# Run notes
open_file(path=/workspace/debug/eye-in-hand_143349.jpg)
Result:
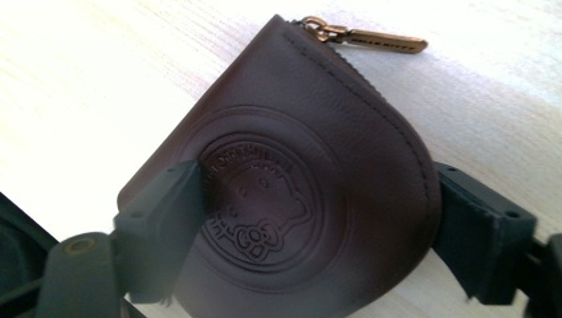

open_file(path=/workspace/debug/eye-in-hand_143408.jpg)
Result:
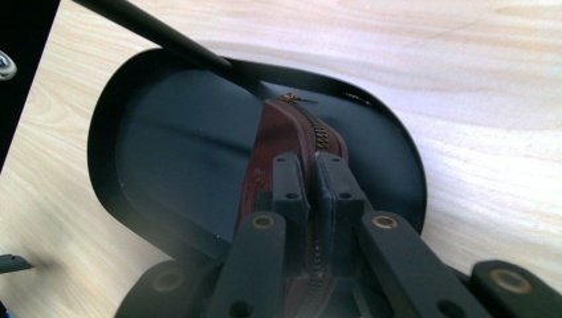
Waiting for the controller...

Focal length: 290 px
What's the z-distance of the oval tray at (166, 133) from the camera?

roughly 0.269 metres

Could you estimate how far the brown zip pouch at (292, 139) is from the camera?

roughly 0.135 metres

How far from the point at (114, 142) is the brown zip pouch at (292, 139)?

roughly 0.239 metres

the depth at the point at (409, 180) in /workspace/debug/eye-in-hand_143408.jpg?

roughly 0.175 metres

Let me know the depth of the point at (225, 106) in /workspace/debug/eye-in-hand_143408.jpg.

roughly 0.241 metres

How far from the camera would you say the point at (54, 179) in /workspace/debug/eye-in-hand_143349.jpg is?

roughly 0.161 metres

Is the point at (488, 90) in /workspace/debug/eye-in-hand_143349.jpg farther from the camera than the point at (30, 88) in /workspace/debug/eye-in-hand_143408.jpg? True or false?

false

